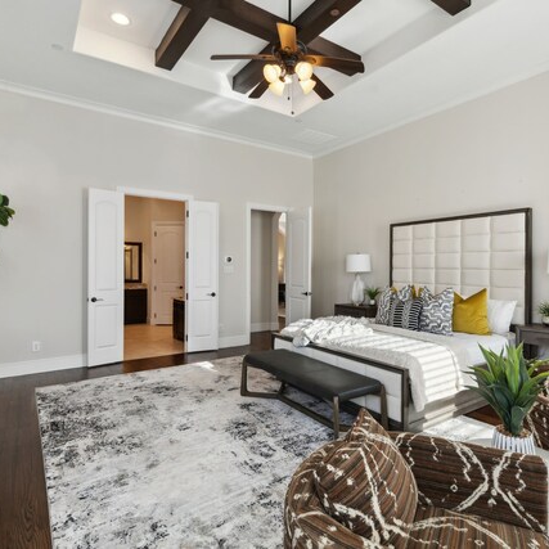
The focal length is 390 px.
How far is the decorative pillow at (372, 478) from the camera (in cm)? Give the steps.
Edges: (328, 444), (409, 526)
True span ≈ 31.9 cm
Span in pixels = sqrt((409 - 328)^2 + (526 - 444)^2) = 115 px
Distance from the camera = focal length * true span / span in pixels = 390 * 31.9 / 115 = 108.2 cm
